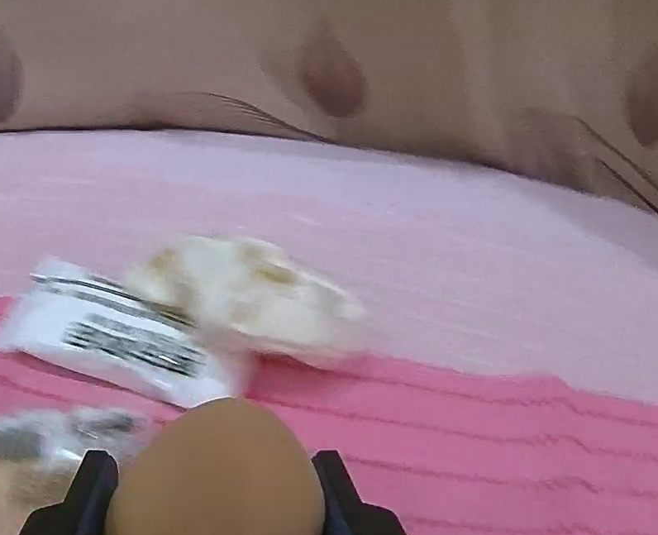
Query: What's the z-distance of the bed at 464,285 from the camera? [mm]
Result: 293 millimetres
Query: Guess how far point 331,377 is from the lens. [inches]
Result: 8.9 inches
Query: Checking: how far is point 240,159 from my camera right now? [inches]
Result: 14.8 inches
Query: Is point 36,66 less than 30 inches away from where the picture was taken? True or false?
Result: true
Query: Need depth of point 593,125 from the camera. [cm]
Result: 35.0 centimetres
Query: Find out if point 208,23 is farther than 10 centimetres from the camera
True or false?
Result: true
